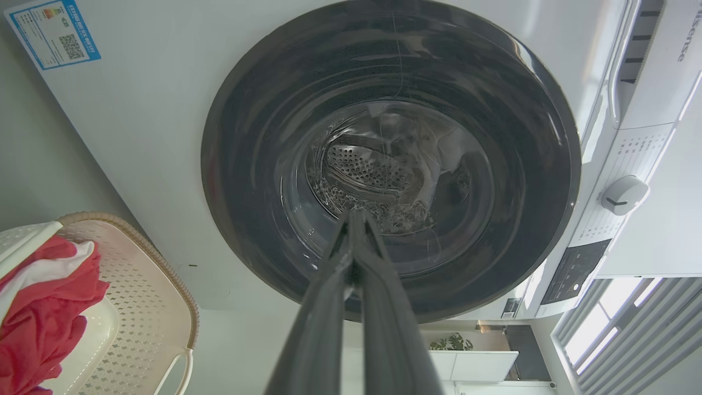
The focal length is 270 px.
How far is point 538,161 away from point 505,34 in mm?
142

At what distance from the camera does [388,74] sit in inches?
11.19

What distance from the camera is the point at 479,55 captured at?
9.82 inches

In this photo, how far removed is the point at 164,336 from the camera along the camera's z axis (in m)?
0.435

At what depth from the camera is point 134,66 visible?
1.010ft

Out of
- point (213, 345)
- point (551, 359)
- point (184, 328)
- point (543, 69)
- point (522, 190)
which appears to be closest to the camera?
point (543, 69)

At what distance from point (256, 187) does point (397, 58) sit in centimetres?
23.7

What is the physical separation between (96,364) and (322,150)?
485 mm

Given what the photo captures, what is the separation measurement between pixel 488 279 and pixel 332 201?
0.272 m

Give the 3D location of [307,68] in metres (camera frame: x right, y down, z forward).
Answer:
(-0.046, -0.150, 0.280)

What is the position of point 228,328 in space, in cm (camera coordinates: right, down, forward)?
(-36.0, 34.8, 77.4)

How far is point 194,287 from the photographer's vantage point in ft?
1.853

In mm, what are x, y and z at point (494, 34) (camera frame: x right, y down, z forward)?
(131, -161, 238)

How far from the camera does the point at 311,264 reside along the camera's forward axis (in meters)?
0.450

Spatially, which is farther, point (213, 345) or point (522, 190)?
point (213, 345)

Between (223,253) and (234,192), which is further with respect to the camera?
(223,253)

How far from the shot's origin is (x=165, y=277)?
395 mm

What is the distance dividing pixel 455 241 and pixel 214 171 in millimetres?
360

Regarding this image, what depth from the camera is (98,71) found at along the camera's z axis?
0.314 m

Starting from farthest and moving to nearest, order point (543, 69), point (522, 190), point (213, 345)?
point (213, 345), point (522, 190), point (543, 69)

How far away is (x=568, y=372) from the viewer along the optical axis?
197.3 centimetres

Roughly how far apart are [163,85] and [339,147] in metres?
0.231
